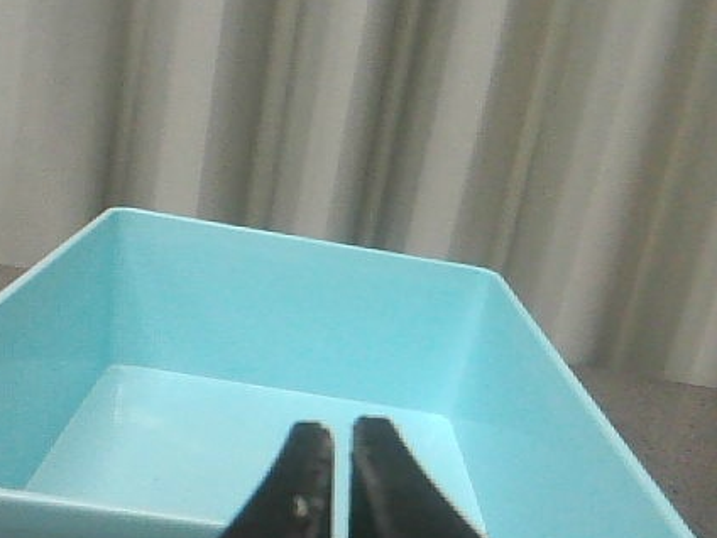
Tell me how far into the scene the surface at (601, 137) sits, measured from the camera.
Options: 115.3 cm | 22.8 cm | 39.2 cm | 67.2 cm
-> 67.2 cm
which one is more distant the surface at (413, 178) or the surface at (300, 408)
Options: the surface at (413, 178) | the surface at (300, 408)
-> the surface at (413, 178)
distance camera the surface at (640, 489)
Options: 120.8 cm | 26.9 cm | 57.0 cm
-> 26.9 cm
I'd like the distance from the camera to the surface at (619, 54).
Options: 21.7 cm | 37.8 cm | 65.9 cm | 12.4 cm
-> 65.9 cm
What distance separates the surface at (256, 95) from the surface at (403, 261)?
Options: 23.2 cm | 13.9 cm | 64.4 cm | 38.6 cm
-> 23.2 cm
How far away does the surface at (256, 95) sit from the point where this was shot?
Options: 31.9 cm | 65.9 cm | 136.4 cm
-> 65.9 cm
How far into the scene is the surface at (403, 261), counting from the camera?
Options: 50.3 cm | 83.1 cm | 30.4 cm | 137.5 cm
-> 50.3 cm
